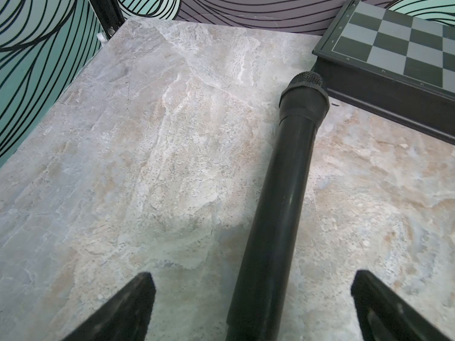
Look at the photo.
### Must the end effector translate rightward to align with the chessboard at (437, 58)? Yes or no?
yes

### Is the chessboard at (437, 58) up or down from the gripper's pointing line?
up

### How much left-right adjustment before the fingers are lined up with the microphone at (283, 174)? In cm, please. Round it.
2 centimeters to the right

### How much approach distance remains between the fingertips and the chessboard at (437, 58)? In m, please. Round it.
0.21 meters

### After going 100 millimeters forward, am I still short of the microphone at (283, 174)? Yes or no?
no

